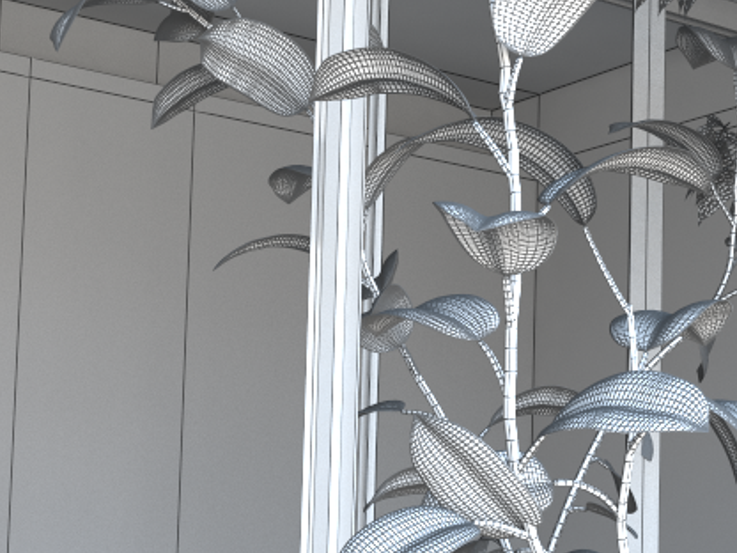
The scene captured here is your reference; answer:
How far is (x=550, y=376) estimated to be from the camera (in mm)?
9917

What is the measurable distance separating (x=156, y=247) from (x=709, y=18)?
3.13 m

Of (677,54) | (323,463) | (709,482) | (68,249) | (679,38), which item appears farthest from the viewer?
(677,54)

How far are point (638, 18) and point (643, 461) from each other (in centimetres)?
73

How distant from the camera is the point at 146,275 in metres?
8.48

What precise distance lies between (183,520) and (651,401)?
7503 mm

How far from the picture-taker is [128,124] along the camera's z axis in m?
8.54

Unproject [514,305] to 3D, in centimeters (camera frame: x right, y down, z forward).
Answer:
(11, 2, 119)

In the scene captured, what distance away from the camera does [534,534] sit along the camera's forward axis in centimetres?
121

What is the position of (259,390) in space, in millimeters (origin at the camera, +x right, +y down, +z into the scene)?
(-612, 641, 8808)

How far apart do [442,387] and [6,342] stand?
9.36 ft

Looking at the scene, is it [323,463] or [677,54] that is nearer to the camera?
[323,463]

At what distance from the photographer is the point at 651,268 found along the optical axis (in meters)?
2.62

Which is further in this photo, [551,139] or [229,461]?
[229,461]

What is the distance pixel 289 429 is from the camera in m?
8.89

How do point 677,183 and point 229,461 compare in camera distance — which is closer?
point 677,183

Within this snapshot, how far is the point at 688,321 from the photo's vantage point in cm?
131

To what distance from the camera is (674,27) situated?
9131 mm

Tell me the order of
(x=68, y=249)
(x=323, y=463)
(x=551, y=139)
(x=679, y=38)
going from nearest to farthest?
(x=551, y=139) → (x=323, y=463) → (x=679, y=38) → (x=68, y=249)

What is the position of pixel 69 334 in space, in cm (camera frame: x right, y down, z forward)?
(-156, 30, 816)

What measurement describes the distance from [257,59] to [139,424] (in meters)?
6.66

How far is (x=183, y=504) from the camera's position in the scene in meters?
8.42

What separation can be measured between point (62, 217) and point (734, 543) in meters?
3.99
